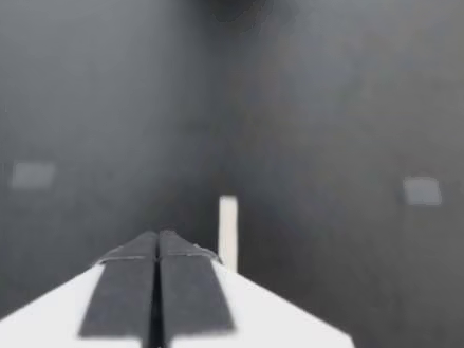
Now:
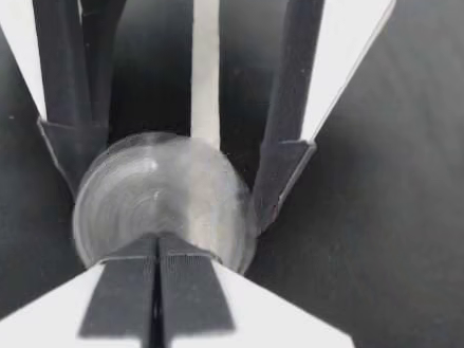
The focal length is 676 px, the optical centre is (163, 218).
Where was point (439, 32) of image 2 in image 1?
[384, 230]
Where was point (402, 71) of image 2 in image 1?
[358, 257]
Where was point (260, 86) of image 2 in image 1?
[264, 267]
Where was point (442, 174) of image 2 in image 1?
[383, 328]
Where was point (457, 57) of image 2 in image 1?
[395, 248]
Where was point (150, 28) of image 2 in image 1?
[192, 227]
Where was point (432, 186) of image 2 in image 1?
[376, 336]
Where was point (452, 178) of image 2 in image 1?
[390, 331]
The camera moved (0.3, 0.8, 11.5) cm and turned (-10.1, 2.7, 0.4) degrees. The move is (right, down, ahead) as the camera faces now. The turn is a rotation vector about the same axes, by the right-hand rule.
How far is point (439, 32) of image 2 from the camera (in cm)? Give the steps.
In image 1: (384, 230)
Lens distortion: small
Without the rotation = (384, 230) rotated by (10.1, -2.7, -0.4) degrees = (351, 109)
Parallax in x = 351 - 439 = -88 px
Pixels from centre = 351 - 163 = 188 px
Depth = (focal length · move right - pixels from centre · move ahead) / parallax = (676 · 0.3 - 188 · 11.5) / (-88) = (202.8 - 2162) / (-88) = -1959.2 / (-88) = 22.3 cm
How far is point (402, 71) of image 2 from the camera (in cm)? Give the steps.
In image 1: (358, 257)
Lens distortion: small
Without the rotation = (358, 257) rotated by (10.1, -2.7, -0.4) degrees = (325, 136)
Parallax in x = 325 - 402 = -77 px
Pixels from centre = 325 - 163 = 162 px
Depth = (focal length · move right - pixels from centre · move ahead) / parallax = (676 · 0.3 - 162 · 11.5) / (-77) = (202.8 - 1863) / (-77) = -1660.2 / (-77) = 21.6 cm
